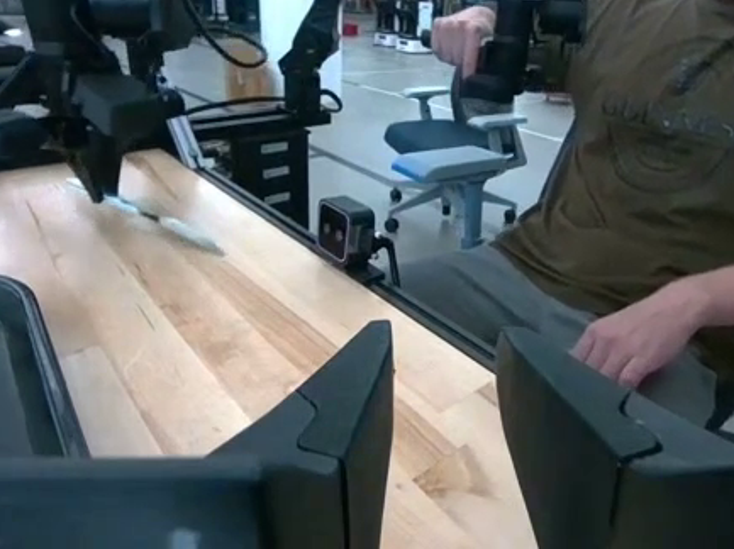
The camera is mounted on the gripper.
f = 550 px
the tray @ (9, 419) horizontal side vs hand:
left
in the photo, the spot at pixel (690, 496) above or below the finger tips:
below
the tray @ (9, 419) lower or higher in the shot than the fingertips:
lower
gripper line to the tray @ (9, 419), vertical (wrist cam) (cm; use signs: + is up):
-13.7
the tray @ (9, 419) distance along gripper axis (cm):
15.5
